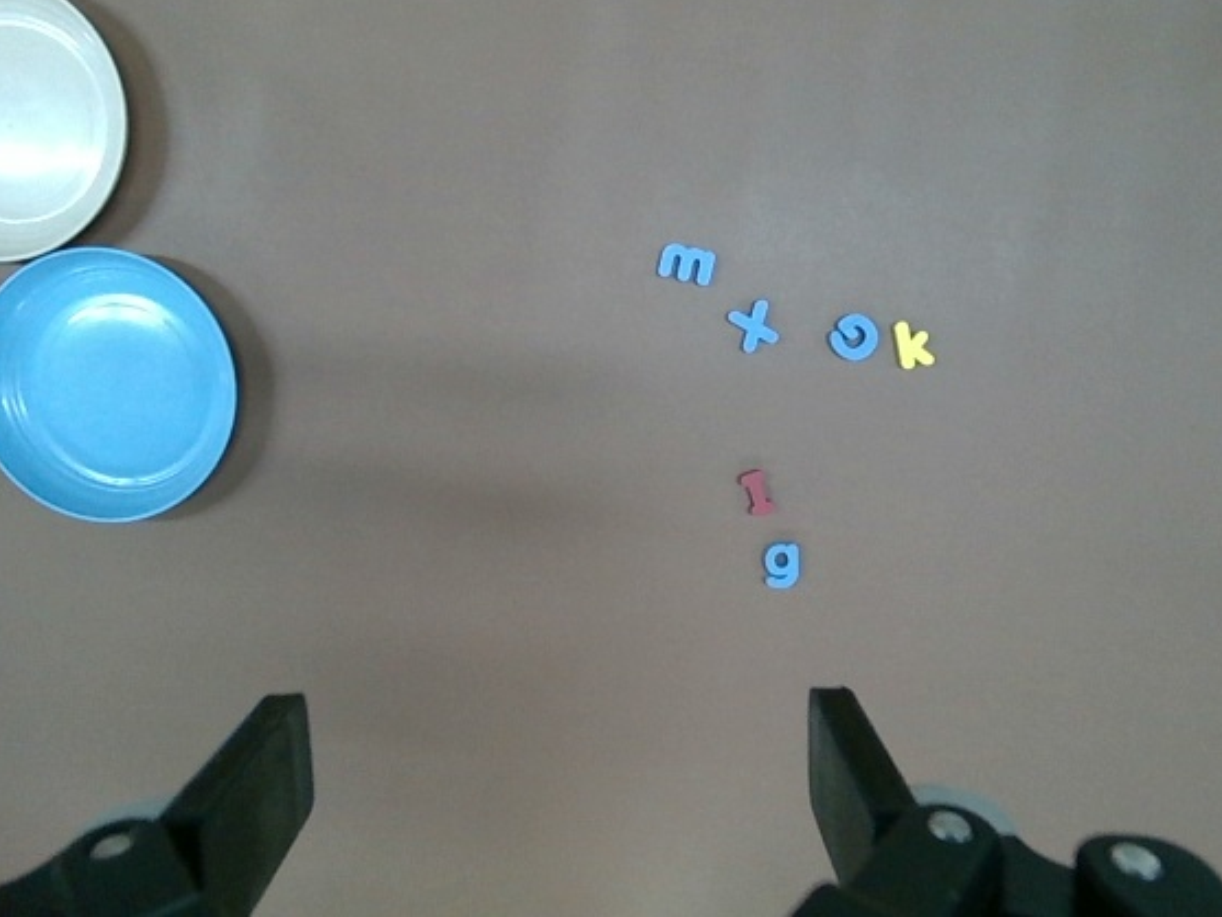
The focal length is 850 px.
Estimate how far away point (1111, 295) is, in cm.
58.4
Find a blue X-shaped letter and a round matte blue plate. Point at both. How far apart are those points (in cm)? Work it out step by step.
Blue X-shaped letter: pixel (755, 323), depth ≈ 59.6 cm
Round matte blue plate: pixel (102, 374), depth ≈ 62.1 cm
Gap across the image ≈ 47.8 cm
Depth gap = 62.1 - 59.6 = 2.5 cm
Distance = sqrt(gap across the image^2 + depth gap^2) = sqrt(47.8^2 + 2.5^2) = 47.9 cm
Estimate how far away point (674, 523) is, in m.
0.618
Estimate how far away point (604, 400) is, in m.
0.611
